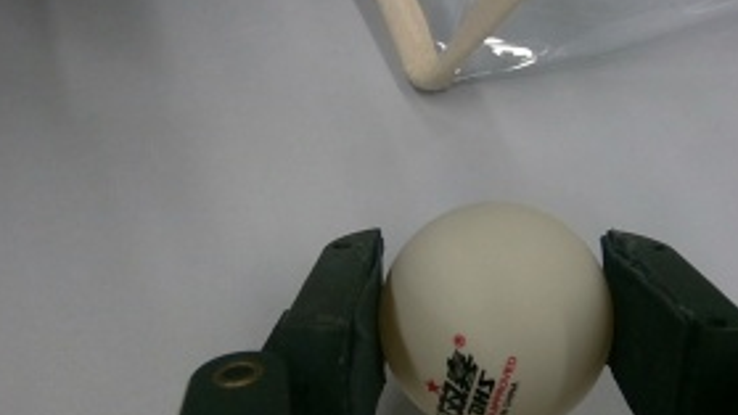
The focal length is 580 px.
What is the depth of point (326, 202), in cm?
13.6
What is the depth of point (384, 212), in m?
0.136
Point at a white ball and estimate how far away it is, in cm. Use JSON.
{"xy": [495, 318], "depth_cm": 6.9}
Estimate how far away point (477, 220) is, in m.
0.080
